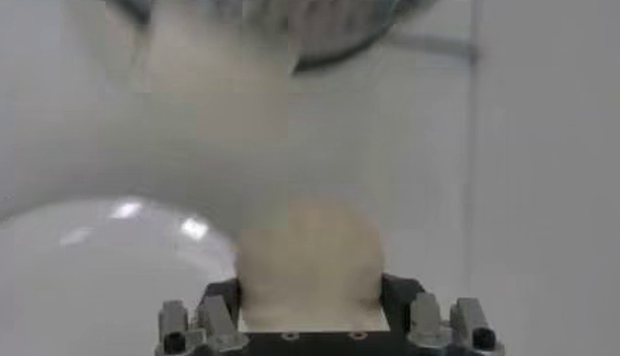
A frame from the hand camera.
### quick q: pixel column 7, row 182 under 90 centimetres from the cam?
[a] No [b] Yes
[b] Yes

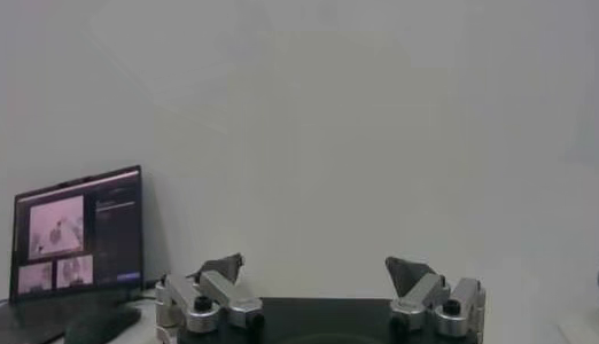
### quick q: pixel column 427, row 221 under 30 centimetres from the cam?
[a] Yes [b] No
[b] No

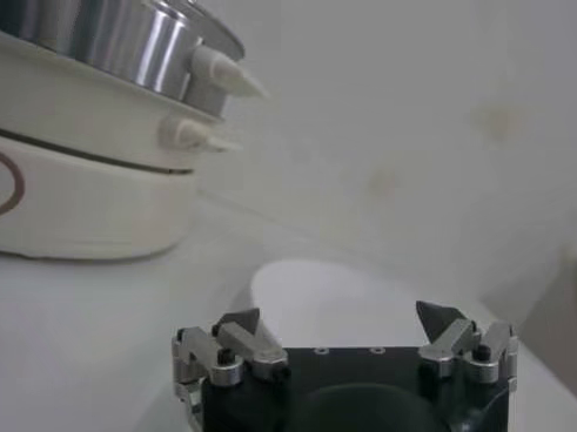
### quick q: the pale plate seen at column 331, row 294 under 30 centimetres from the cam?
[a] No [b] Yes
[a] No

